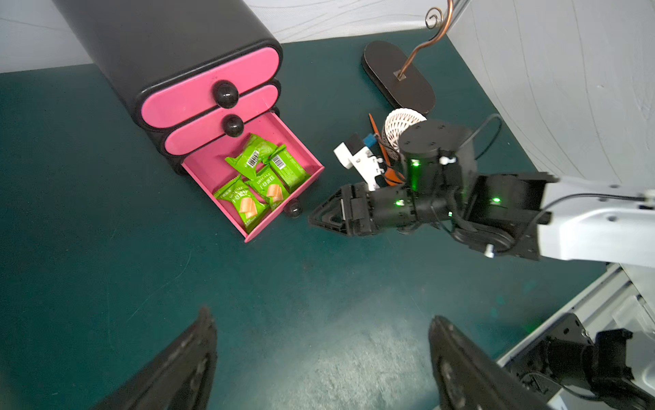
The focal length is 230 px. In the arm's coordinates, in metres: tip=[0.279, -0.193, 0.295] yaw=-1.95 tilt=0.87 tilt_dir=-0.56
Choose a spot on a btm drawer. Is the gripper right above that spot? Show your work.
Btm drawer: at (211, 166)
Spot straight below the gripper: (287, 307)
Error right in the image ≈ -0.136 m
Error up in the image ≈ 0.200 m
Image right, in the arm's axes = (cos(yaw), sin(yaw)) = (cos(-1.95), sin(-1.95)) = (-0.370, -0.929)
Image up, in the arm's axes = (-sin(yaw), cos(yaw)) = (0.929, -0.370)
Move = error right · image right + error up · image up = -0.136 · (-0.370, -0.929) + 0.200 · (0.929, -0.370) = (0.236, 0.052) m
Goal = tip + move = (0.279, -0.193) + (0.236, 0.052) = (0.515, -0.141) m
Length of the move = √(0.236² + 0.052²) = 0.242 m
Lined up (within 0.02 m)? 0.242 ≥ 0.02, so no
